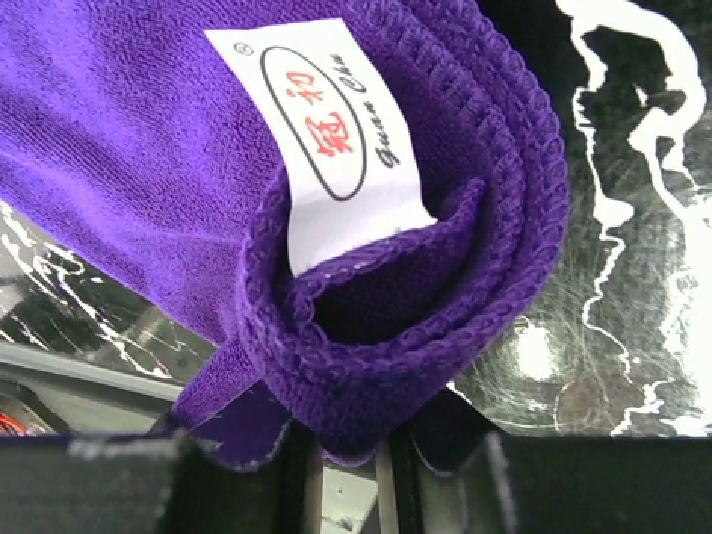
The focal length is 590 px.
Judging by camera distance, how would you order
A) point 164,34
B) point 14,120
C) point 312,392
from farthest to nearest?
point 14,120
point 164,34
point 312,392

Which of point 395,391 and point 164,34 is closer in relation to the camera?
point 395,391

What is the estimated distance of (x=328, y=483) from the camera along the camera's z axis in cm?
27.6

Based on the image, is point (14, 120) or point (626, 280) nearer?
point (626, 280)

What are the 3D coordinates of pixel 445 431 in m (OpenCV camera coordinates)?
(0.012, 0.022, 0.079)

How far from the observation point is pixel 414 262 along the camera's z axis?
0.096 metres

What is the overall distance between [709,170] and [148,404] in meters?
0.290

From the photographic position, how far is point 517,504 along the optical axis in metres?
0.040

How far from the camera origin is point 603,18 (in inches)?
3.47

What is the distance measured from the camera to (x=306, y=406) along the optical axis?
3.41 inches

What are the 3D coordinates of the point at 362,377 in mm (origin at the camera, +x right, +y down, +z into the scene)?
(1, 15, 84)

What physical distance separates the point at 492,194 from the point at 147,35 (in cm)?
7.8

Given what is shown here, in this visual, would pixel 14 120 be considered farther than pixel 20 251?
No

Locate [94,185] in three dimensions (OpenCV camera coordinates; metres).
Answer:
(-0.071, -0.022, 0.159)

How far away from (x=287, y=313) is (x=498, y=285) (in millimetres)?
34

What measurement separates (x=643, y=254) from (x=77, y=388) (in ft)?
1.057

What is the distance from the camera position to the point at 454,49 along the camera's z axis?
0.305 ft

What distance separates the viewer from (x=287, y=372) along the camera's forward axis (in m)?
0.086

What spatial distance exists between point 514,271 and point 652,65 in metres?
0.038

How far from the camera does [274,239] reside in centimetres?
9.3

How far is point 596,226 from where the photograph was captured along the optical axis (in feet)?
0.379

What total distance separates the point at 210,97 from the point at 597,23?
7.6 centimetres

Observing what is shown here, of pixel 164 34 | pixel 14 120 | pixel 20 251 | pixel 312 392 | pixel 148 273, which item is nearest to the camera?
pixel 312 392
